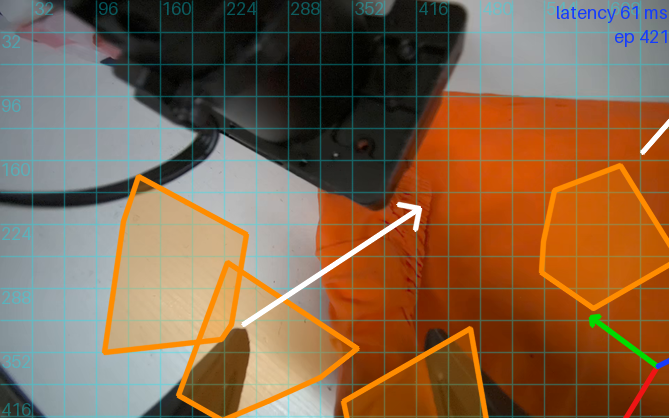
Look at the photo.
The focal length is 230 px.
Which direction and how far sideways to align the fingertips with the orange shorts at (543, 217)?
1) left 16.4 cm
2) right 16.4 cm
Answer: 2
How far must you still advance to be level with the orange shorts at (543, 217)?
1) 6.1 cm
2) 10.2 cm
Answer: 2
